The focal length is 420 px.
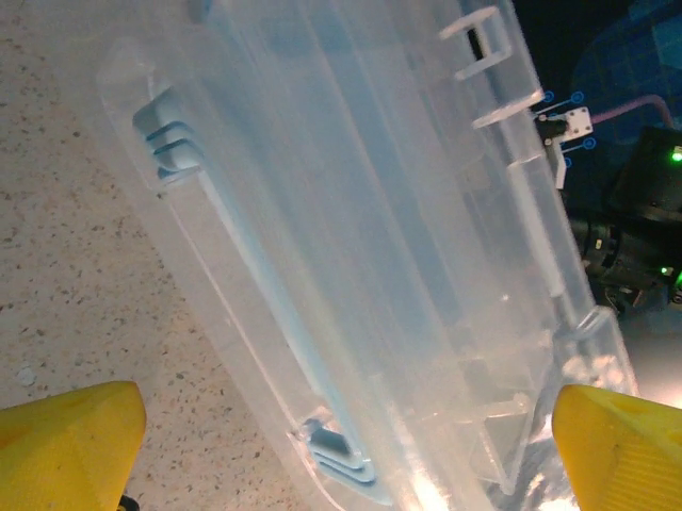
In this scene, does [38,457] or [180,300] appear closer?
[38,457]

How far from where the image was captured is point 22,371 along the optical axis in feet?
0.604

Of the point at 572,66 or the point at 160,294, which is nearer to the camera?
the point at 160,294

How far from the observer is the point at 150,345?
227 mm

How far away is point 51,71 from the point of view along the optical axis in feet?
0.705

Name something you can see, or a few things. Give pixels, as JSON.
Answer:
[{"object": "clear lid", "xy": [351, 213]}]

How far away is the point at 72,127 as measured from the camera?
0.218m

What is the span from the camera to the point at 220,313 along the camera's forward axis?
0.857ft

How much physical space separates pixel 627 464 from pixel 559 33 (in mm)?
738

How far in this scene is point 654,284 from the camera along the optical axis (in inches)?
12.06

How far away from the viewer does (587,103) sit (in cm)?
62.8

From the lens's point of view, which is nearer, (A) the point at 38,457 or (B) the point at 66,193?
(A) the point at 38,457

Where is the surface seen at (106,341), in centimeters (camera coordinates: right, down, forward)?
(-12.0, 4.4, 21.1)

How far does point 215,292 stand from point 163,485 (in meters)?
0.110

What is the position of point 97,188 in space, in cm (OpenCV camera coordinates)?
(-13.1, -3.6, 22.1)

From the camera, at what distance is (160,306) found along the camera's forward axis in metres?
0.235

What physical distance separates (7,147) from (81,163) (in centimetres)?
3.1

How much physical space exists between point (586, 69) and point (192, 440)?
0.712 meters
